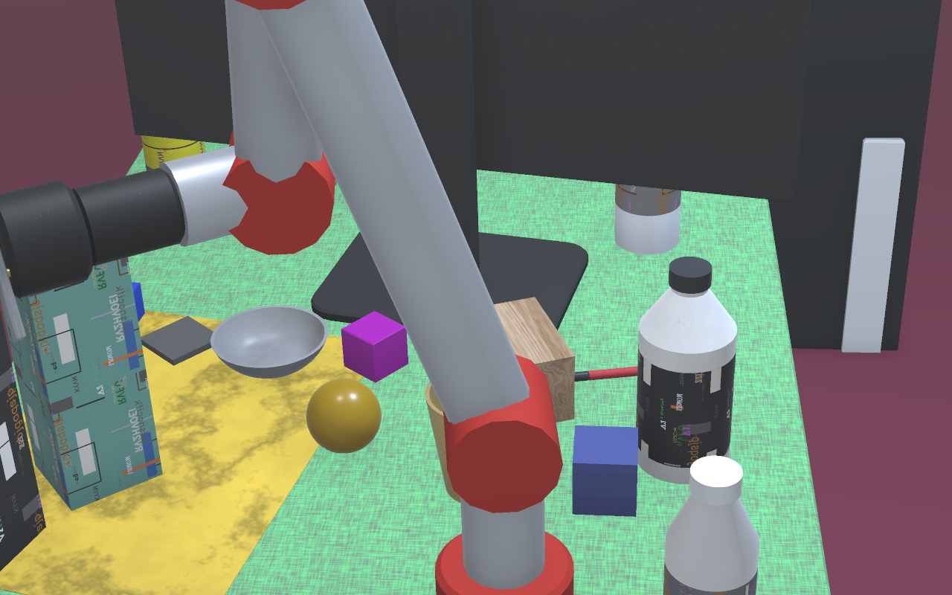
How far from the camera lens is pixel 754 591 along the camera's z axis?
3.096 ft

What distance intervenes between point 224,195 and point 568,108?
0.421 m

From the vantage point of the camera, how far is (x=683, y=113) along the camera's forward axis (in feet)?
4.192

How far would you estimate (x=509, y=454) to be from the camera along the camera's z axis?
95.6 centimetres

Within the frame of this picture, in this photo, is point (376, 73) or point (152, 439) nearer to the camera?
point (376, 73)

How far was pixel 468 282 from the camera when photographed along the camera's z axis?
0.919 metres

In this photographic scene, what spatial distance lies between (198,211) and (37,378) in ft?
0.792

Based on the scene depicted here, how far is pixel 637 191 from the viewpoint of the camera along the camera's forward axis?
143.6 centimetres

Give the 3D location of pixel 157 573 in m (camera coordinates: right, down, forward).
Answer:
(-0.219, 0.190, 1.100)

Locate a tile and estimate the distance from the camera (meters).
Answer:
(178, 340), 1.350 meters

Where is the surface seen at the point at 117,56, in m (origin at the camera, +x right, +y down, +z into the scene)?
(-0.895, -0.602, 3.988)

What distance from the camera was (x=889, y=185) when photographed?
255.9cm

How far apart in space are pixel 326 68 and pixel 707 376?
0.415 m

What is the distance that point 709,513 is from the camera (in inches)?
35.90

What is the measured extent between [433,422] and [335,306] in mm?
282

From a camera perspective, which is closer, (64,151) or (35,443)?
(35,443)

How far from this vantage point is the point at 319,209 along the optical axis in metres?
0.974

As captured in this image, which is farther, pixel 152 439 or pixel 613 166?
pixel 613 166

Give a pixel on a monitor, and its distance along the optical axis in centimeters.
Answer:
(526, 108), 131.5 centimeters
